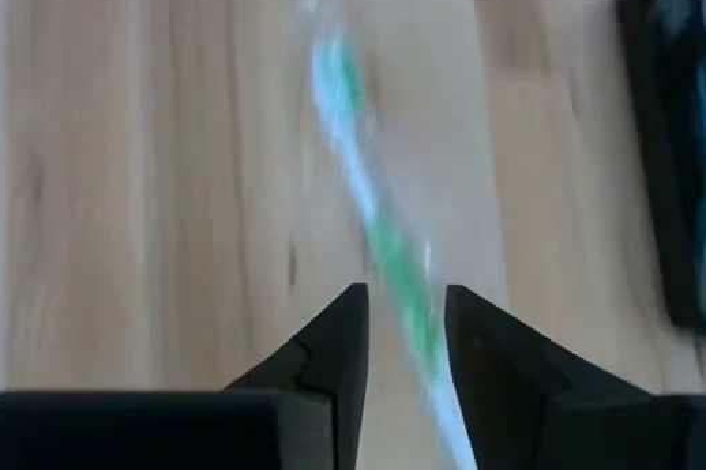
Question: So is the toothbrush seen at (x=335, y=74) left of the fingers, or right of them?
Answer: Left.

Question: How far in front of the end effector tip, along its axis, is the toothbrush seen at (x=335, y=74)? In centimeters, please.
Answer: 8.0 centimeters.

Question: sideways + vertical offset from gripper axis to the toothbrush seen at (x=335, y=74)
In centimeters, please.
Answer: Left: 2.2 centimeters, up: 5.1 centimeters.

